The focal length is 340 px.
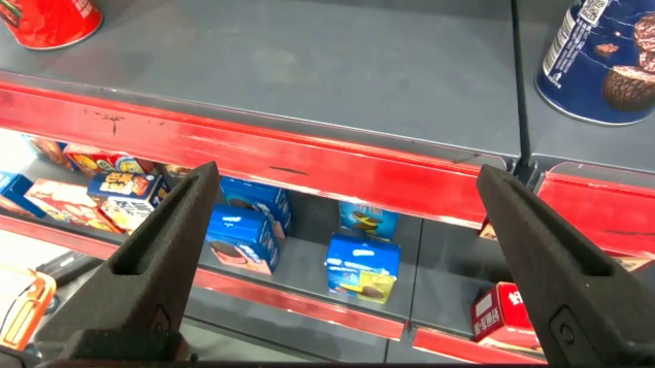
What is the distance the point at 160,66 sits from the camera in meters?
0.263

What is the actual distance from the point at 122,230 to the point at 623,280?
735 millimetres

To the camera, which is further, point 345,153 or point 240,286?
point 240,286

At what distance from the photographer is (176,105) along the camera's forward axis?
0.240 metres

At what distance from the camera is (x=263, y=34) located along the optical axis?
276 mm

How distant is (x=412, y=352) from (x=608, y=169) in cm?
56.6

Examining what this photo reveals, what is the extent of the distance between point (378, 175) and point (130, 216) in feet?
1.711

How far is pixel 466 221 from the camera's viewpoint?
220 mm

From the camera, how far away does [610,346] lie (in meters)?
0.065

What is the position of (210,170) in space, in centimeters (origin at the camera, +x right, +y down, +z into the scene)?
(-4.0, -0.5, 11.5)

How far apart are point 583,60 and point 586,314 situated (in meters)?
0.175

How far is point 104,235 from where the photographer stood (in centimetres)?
66.4

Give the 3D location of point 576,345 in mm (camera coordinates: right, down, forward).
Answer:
(55, 36, 75)

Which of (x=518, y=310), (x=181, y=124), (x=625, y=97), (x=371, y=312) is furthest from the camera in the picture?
(x=371, y=312)

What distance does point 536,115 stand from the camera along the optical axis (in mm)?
212

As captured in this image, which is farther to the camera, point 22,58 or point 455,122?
point 22,58

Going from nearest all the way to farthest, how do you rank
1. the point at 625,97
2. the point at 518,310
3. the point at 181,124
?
the point at 625,97 → the point at 181,124 → the point at 518,310

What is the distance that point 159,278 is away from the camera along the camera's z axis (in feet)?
0.254

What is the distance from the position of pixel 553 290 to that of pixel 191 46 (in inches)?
11.39

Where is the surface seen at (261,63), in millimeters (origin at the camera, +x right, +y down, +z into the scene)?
(-51, -93, 257)

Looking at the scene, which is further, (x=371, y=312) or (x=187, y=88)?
(x=371, y=312)

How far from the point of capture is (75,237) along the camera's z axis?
0.674 meters

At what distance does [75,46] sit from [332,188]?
252mm
